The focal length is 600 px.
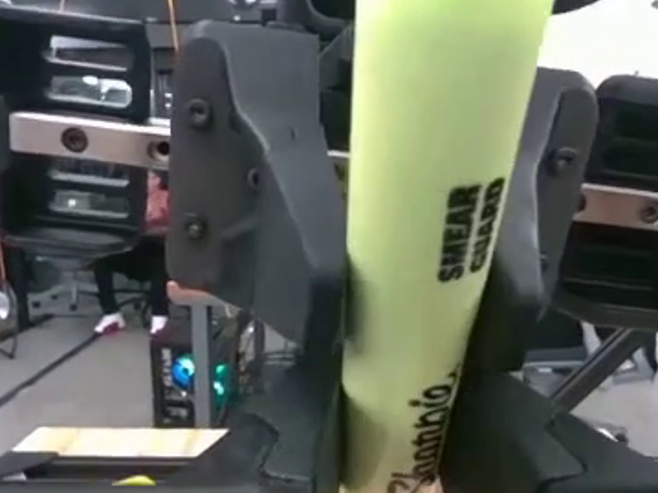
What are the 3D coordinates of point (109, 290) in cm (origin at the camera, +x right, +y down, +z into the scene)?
(-163.3, 32.8, 441.3)

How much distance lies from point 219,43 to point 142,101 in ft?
0.128

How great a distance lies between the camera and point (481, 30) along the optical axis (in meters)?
0.050

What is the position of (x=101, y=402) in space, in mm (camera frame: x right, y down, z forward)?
(-1217, 835, 3159)

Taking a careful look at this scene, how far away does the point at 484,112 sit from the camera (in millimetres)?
55

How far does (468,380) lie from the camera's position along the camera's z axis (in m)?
0.084

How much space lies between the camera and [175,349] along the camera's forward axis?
8.120 ft

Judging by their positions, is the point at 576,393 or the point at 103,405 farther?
the point at 103,405

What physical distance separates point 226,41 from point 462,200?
0.079 metres

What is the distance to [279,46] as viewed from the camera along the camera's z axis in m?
0.124

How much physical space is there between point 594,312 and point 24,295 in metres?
4.758

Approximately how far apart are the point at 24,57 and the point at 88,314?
490.8 cm

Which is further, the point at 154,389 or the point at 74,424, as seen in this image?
the point at 74,424

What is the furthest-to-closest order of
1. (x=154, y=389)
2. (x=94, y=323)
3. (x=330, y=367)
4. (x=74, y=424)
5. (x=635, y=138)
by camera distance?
(x=94, y=323), (x=74, y=424), (x=154, y=389), (x=635, y=138), (x=330, y=367)

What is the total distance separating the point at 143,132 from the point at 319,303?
0.089m

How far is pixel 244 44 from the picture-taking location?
0.402ft

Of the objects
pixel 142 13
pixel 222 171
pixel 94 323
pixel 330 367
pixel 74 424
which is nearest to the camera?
pixel 330 367

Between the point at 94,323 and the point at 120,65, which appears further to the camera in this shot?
the point at 94,323

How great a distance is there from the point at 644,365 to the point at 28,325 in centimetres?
411.8

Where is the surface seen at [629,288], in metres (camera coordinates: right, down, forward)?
(0.082, 0.012, 0.161)

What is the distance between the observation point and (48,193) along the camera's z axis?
0.513ft

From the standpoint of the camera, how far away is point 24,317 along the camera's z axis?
4370 mm

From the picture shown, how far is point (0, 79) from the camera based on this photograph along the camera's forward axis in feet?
0.460
